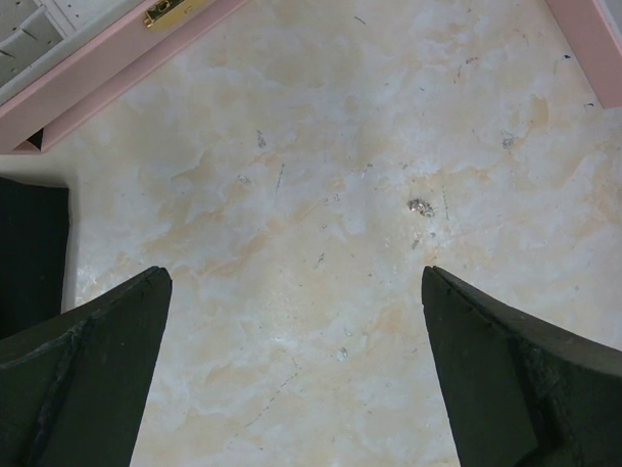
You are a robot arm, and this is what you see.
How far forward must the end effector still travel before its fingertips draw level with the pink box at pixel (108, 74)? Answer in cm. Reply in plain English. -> The pink box at pixel (108, 74) is 10.8cm ahead.
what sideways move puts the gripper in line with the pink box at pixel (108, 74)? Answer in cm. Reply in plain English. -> It comes to 8.9cm left.
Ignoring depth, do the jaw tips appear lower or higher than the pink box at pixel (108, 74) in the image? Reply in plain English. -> In the image, the jaw tips appear lower than the pink box at pixel (108, 74).
